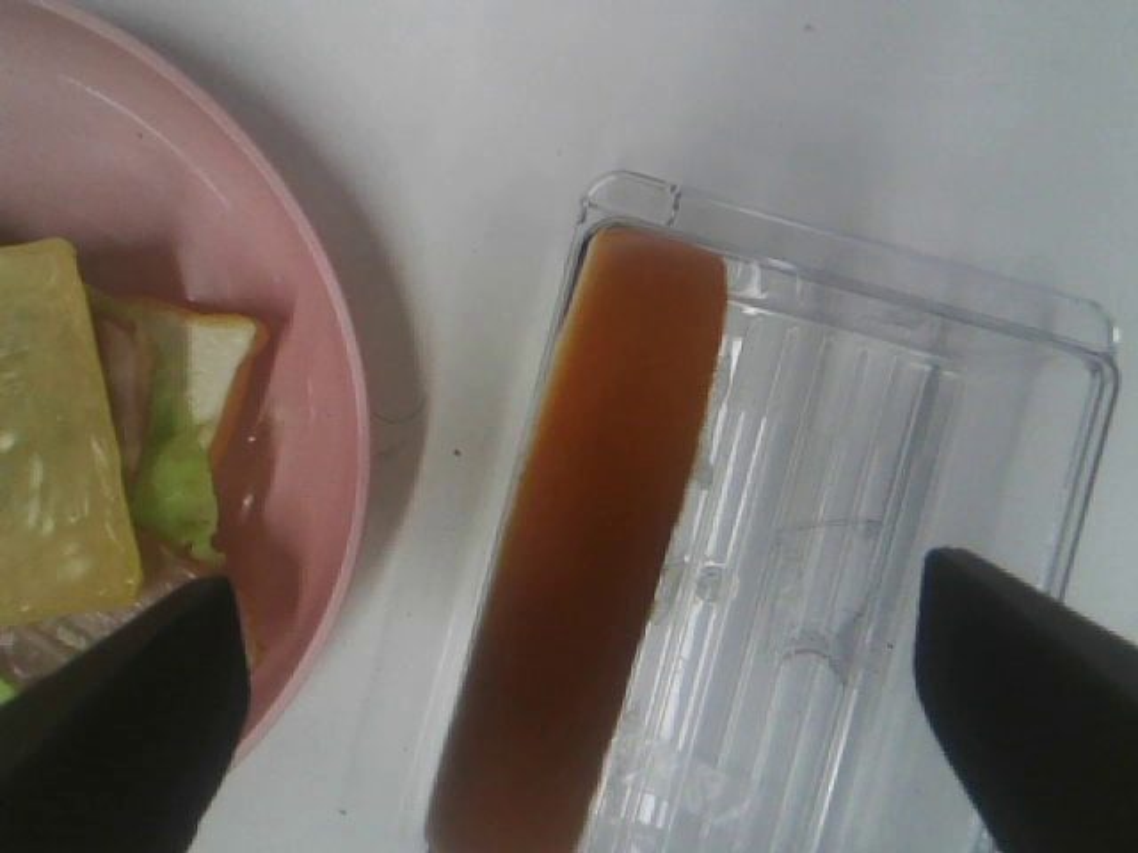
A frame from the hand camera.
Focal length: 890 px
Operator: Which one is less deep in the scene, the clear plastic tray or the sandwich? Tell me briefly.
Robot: Going with the sandwich.
